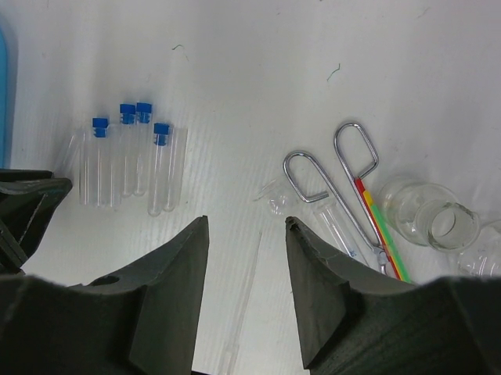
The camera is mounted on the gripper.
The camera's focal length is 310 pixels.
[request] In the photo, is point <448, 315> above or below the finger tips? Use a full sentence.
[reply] In the photo, point <448, 315> is below the finger tips.
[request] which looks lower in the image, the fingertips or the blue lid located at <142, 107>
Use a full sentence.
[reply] In the image, the fingertips appear lower than the blue lid located at <142, 107>.
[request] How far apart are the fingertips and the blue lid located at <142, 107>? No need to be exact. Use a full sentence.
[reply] The separation between the fingertips and the blue lid located at <142, 107> measures 7 inches.
